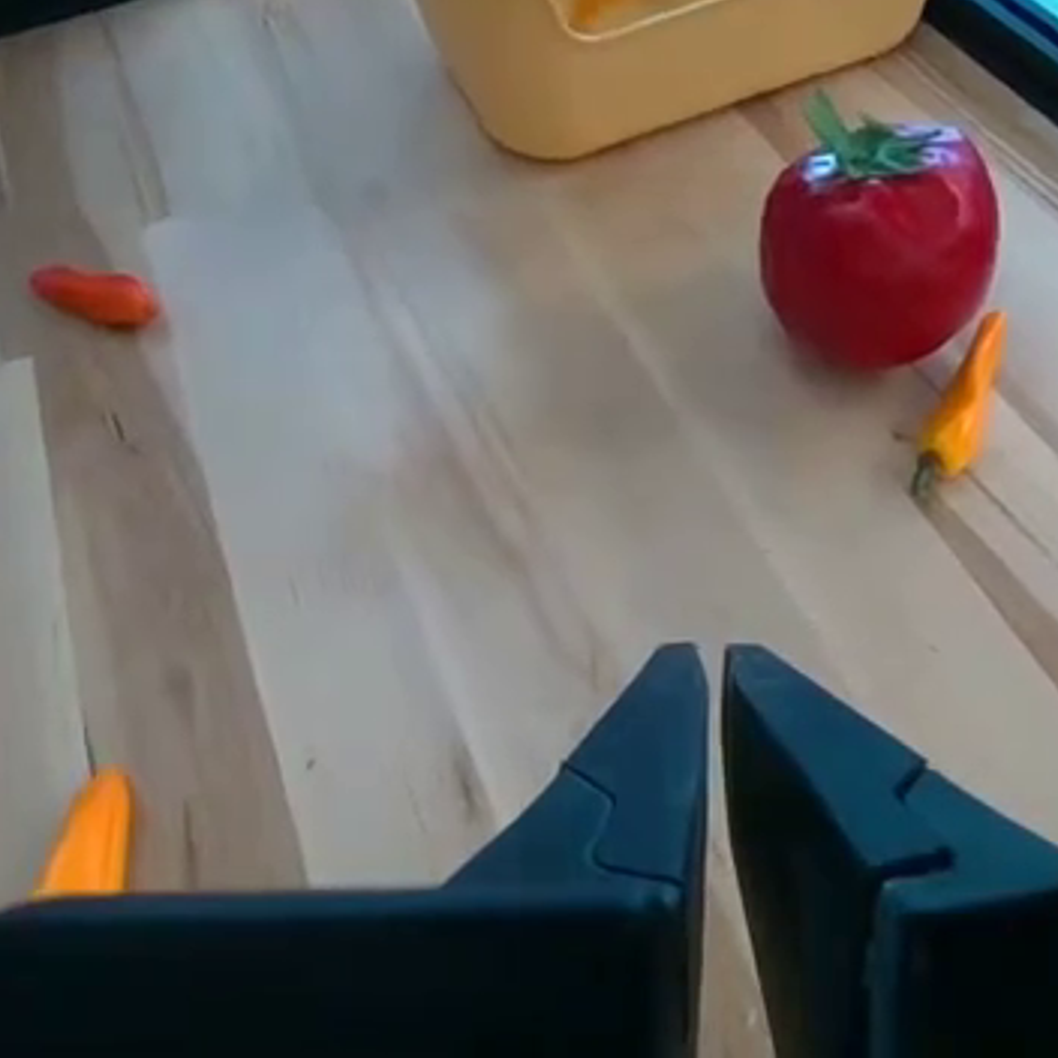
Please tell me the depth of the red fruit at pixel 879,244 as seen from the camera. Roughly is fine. About 25 centimetres
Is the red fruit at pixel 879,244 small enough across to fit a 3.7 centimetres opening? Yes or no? No
